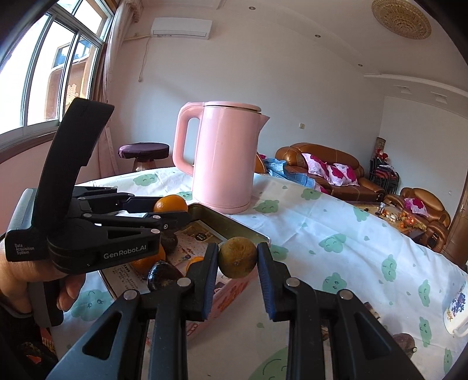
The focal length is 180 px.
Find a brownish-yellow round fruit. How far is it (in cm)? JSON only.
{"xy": [237, 257], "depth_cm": 10.5}
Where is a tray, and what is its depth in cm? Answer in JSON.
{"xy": [234, 224], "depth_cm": 27.3}
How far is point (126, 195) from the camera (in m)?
0.169
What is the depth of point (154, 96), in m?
1.870
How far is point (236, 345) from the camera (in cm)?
13.6
